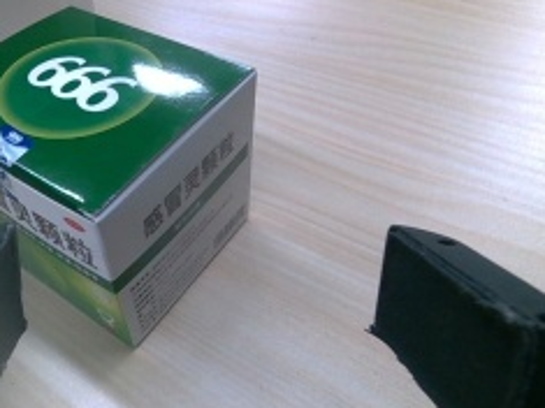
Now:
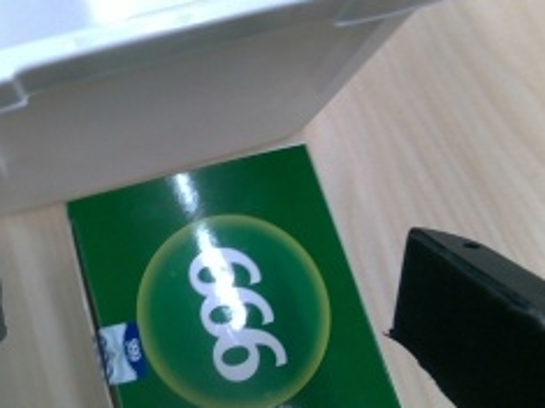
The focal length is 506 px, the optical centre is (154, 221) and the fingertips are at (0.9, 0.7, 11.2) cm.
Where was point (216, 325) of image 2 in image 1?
[70, 92]
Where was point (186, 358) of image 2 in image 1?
[59, 117]
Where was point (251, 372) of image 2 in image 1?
[116, 98]
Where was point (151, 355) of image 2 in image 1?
[31, 131]
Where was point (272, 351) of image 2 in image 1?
[124, 83]
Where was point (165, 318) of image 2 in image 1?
[28, 109]
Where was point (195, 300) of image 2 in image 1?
[43, 89]
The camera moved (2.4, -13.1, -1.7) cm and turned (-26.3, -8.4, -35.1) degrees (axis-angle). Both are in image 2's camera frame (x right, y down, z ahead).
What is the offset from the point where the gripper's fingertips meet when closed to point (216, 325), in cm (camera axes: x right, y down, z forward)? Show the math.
Same point in image 1: (70, 92)
Lens distortion: small
Corrected for the turn = (70, 92) rotated by (26.3, 8.4, 35.1) degrees = (327, -206)
Parallax in y = -206 - 325 = -531 px
Pixels from centre = -206 - 221 = -427 px
Depth = (focal length × move down - pixels from centre × move ahead) / parallax = (506 × (-13.1) - (-427) × (-1.7)) / (-531) = (-6628.6 - 725.9) / (-531) = -7354.5 / (-531) = 13.9 cm
Right of the camera = (x - centre x) × depth / focal length = (216 - 154) × 13.9 / 506 = 1.7 cm
Down from the camera = (y - centre y) × depth / focal length = (325 - 221) × 13.9 / 506 = 2.9 cm
Offset = (right, down, depth) - fingertips = (1.7, 2.9, 13.9) - (0.9, 0.7, 11.2) = (0.8, 2.2, 2.7) cm
Between the fingers? no
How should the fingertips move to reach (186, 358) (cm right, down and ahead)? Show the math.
Same point in image 1: (59, 117)
Lens distortion: small
Corrected for the turn = (59, 117) rotated by (26.3, 8.4, 35.1) degrees = (294, -179)
Parallax in y = -179 - 358 = -537 px
Pixels from centre = -179 - 221 = -400 px
Depth = (focal length × move down - pixels from centre × move ahead) / parallax = (506 × (-13.1) - (-400) × (-1.7)) / (-537) = (-6628.6 - 680) / (-537) = -7308.6 / (-537) = 13.6 cm
Right of the camera = (x - centre x) × depth / focal length = (186 - 154) × 13.6 / 506 = 0.9 cm
Down from the camera = (y - centre y) × depth / focal length = (358 - 221) × 13.6 / 506 = 3.7 cm
Offset = (right, down, depth) - fingertips = (0.9, 3.7, 13.6) - (0.9, 0.7, 11.2) = (0.0, 3.0, 2.4) cm
Between the fingers? no
